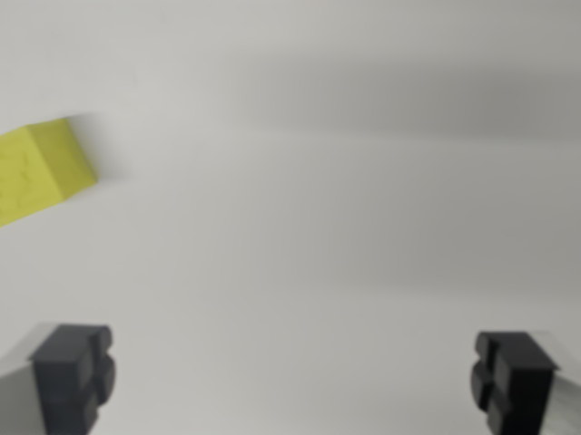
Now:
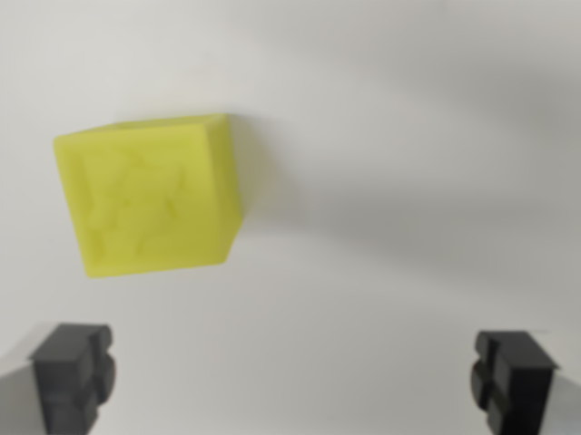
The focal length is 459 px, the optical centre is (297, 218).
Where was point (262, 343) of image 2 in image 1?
[138, 257]
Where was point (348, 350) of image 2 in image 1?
[192, 247]
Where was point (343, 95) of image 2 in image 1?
[127, 88]
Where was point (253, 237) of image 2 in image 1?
[107, 190]
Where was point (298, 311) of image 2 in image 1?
[151, 230]
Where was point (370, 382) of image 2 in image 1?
[214, 265]
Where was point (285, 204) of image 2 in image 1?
[119, 164]
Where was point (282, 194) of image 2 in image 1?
[115, 158]
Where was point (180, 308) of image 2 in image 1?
[80, 246]
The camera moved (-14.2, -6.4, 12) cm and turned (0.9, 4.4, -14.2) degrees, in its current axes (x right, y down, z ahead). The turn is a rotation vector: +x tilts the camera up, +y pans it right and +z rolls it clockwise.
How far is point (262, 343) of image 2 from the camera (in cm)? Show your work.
In image 1: (138, 257)
Lens distortion: small
With the camera's turn undone = (138, 257) rotated by (-0.9, -4.4, 14.2) degrees = (92, 220)
Shift in x = 92 - 262 = -170 px
Pixels from centre = 92 - 297 = -205 px
Depth = (focal length * move right - pixels from centre * move ahead) / shift = (459 * (-14.2) - (-205) * 12) / (-170) = (-6517.8 - (-2460)) / (-170) = -4057.8 / (-170) = 23.9 cm
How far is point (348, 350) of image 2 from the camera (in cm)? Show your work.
In image 1: (192, 247)
Lens distortion: small
With the camera's turn undone = (192, 247) rotated by (-0.9, -4.4, 14.2) degrees = (150, 223)
Shift in x = 150 - 348 = -198 px
Pixels from centre = 150 - 297 = -147 px
Depth = (focal length * move right - pixels from centre * move ahead) / shift = (459 * (-14.2) - (-147) * 12) / (-198) = (-6517.8 - (-1764)) / (-198) = -4753.8 / (-198) = 24.0 cm
